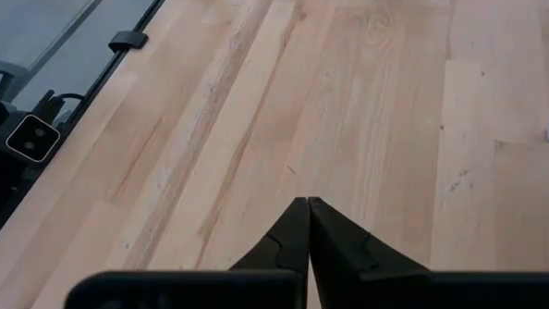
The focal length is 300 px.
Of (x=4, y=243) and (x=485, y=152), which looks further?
(x=4, y=243)

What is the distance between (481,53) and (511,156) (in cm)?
13.3

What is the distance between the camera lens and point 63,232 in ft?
0.998

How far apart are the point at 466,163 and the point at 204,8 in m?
0.411

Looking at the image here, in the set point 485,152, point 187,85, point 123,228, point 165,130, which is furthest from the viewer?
point 187,85

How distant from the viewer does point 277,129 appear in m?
0.324

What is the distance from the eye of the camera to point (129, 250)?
28.3cm

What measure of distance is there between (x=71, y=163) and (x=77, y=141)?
31 mm

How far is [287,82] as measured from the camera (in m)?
0.355

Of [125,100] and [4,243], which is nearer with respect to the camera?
[4,243]

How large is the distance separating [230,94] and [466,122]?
255mm

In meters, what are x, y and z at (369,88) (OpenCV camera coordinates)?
(0.106, -0.074, 0.332)

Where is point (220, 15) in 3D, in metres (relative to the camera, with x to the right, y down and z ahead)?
(-0.080, -0.206, 0.442)

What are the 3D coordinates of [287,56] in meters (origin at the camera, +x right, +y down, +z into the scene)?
(0.017, -0.123, 0.377)

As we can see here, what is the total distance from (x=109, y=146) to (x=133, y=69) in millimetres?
124

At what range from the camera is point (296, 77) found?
1.172ft

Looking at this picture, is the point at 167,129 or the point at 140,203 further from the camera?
the point at 167,129

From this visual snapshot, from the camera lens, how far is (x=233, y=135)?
0.329 m

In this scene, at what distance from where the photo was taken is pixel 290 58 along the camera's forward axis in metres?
0.374

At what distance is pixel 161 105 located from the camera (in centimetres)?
37.1

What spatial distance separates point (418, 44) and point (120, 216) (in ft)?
1.259

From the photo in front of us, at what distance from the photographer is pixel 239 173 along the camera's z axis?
0.305 m

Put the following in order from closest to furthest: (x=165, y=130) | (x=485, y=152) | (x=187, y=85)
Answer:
1. (x=485, y=152)
2. (x=165, y=130)
3. (x=187, y=85)
